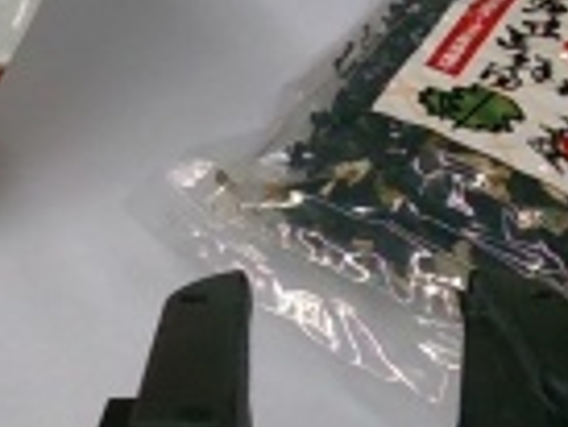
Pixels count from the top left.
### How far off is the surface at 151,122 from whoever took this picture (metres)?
0.349 metres from the camera.

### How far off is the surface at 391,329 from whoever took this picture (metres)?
0.277 metres from the camera.

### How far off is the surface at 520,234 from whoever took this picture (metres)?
0.285 metres from the camera.

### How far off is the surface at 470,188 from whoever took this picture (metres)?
0.293 metres from the camera.

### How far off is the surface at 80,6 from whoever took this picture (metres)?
0.393 metres from the camera.

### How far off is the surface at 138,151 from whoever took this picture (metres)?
0.339 metres from the camera.

